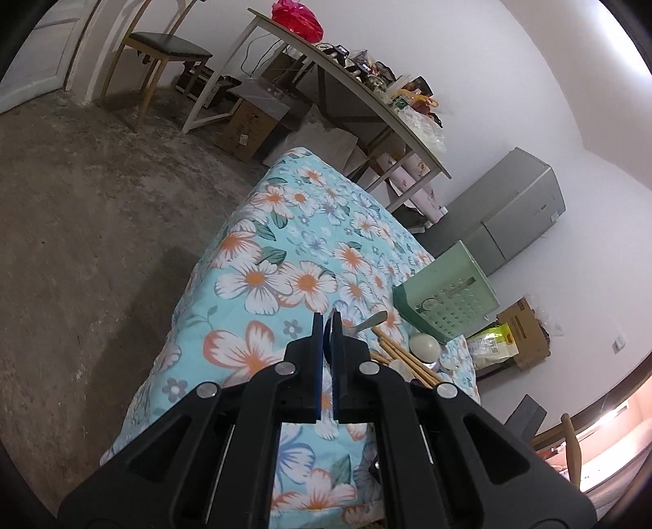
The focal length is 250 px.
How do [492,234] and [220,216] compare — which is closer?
[220,216]

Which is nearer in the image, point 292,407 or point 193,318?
point 292,407

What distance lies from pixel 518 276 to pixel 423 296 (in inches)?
90.94

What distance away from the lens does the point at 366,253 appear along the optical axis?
0.399 m

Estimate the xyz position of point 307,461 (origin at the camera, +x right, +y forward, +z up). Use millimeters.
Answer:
(-15, 141, -151)

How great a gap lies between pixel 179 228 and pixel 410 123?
1.077 m

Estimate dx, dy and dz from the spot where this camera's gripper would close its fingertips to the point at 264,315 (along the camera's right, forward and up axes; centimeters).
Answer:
(-5.3, 7.2, -1.3)

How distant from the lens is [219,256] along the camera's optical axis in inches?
8.73

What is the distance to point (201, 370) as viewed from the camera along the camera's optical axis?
5.59 inches

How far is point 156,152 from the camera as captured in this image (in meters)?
0.835

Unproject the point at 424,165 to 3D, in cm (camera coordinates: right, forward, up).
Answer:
(87.8, 205.5, 85.5)

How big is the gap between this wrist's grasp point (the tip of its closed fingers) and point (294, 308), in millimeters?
101

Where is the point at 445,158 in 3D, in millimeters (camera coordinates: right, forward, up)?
(1142, 2104, 982)

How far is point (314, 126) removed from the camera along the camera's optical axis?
1.282 metres

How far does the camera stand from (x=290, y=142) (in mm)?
1302

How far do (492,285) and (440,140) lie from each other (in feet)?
5.893

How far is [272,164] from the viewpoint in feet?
4.585

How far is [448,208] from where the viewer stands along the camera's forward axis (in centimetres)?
234.0

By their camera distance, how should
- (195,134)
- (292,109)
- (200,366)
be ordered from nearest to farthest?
(200,366) < (195,134) < (292,109)

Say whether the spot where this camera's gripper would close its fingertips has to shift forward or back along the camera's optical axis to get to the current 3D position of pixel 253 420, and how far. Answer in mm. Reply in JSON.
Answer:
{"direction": "back", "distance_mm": 78}

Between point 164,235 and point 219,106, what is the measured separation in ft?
4.316

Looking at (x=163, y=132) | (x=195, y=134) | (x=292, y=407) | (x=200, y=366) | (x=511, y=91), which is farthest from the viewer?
(x=511, y=91)

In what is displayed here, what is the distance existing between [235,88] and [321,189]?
3.344 ft

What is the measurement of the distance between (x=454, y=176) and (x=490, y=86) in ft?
3.501

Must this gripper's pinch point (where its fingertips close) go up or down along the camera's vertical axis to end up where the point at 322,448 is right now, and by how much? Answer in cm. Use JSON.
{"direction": "down", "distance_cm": 11.6}

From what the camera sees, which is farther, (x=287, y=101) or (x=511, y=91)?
(x=511, y=91)

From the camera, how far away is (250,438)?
46mm
